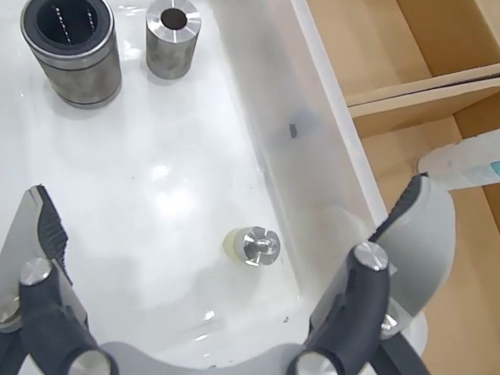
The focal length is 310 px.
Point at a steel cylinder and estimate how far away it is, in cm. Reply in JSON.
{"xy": [171, 35], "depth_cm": 20.6}
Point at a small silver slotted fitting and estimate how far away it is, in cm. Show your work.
Pixel: (252, 247)
Edges: (247, 264), (255, 226)
Span in pixels = √((255 - 247)² + (264 - 226)²) = 39 px
Physical span ≈ 2.5 cm
Distance from the camera = focal length · physical span / span in pixels = 310 · 2.5 / 39 = 19.9 cm
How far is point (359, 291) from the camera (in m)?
0.08
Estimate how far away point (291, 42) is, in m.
0.19
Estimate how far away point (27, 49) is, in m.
0.24
